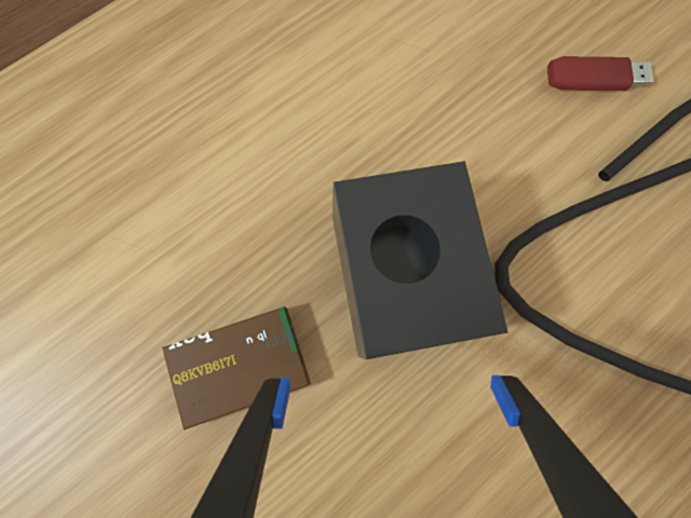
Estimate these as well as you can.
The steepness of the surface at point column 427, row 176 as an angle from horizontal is 0°.
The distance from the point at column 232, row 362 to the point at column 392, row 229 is 9 cm.
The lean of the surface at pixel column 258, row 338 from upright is 90°.
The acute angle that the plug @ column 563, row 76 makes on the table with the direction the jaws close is 0°.
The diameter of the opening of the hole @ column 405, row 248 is 3 cm.
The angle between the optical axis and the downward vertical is 12°.
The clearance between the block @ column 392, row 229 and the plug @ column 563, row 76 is 9 cm.
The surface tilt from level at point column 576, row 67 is 0°.
